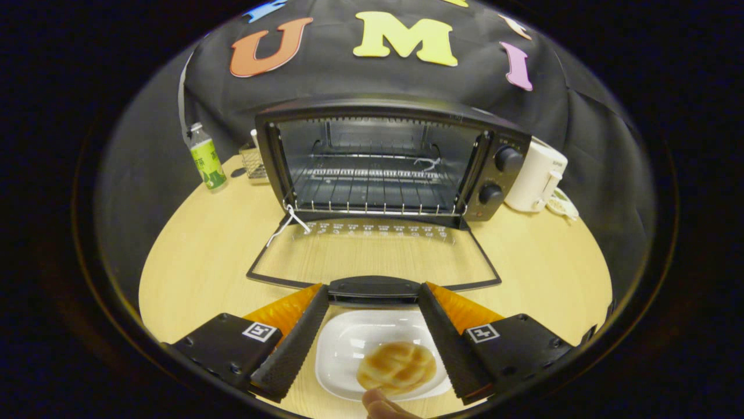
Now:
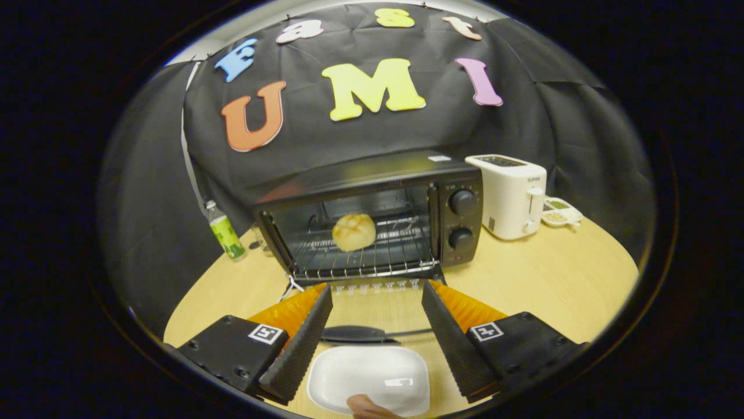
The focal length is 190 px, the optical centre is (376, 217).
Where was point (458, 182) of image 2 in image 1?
[510, 139]
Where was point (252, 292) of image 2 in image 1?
[232, 231]
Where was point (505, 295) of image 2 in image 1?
[513, 262]
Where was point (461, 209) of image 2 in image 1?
[508, 166]
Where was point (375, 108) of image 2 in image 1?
[404, 54]
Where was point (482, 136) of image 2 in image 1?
[503, 109]
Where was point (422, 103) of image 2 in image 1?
[454, 63]
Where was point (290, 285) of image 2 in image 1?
[288, 218]
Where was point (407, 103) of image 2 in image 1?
[438, 58]
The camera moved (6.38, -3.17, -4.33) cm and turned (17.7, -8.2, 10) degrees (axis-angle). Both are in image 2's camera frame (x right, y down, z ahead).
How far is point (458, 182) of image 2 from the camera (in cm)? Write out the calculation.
Same point in image 1: (510, 139)
Lens distortion: too large to triangulate
Depth by eye ≈ 21.0 cm
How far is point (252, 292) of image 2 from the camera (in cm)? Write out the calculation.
Same point in image 1: (232, 231)
Lens distortion: too large to triangulate
Depth by eye ≈ 30.6 cm
